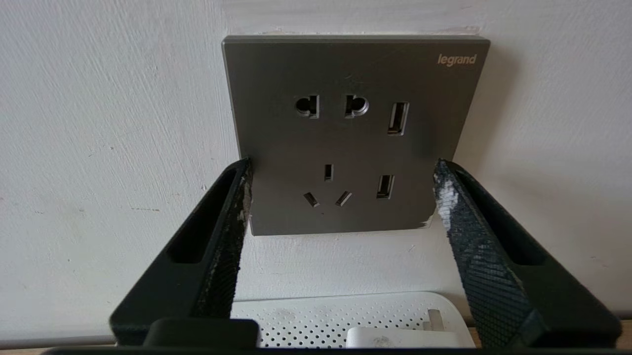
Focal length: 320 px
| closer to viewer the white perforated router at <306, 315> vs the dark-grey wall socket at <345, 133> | dark-grey wall socket |
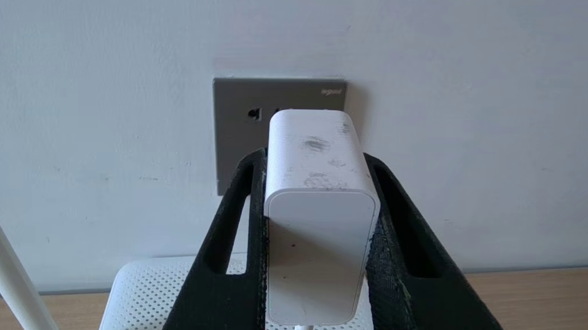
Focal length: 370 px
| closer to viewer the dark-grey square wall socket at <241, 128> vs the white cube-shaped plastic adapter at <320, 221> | white cube-shaped plastic adapter |
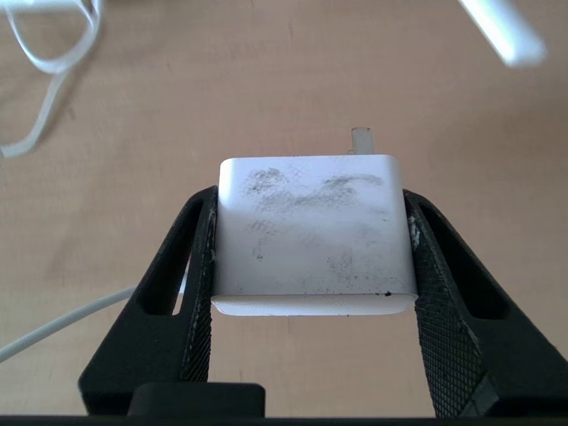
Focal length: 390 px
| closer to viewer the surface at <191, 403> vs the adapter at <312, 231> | surface at <191, 403> |
